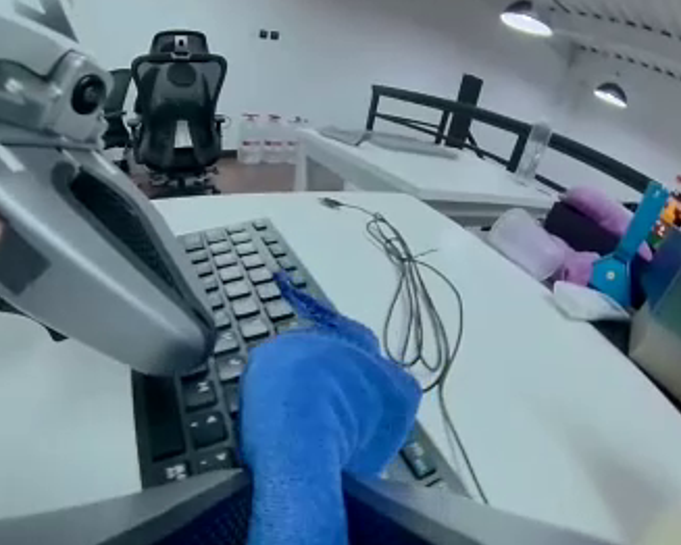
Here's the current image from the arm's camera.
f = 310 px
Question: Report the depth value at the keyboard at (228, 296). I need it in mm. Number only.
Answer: 192

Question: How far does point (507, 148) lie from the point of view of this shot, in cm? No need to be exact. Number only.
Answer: 398

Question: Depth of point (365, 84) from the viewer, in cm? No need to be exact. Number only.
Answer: 345

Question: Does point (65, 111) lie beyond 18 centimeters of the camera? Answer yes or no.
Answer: No

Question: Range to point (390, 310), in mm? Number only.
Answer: 246

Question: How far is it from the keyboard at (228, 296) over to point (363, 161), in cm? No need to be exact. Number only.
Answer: 63

